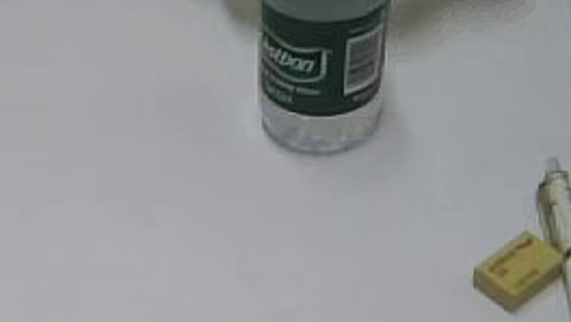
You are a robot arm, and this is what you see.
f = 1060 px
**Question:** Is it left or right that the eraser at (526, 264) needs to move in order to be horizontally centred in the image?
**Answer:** left

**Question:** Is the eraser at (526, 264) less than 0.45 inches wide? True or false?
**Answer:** false

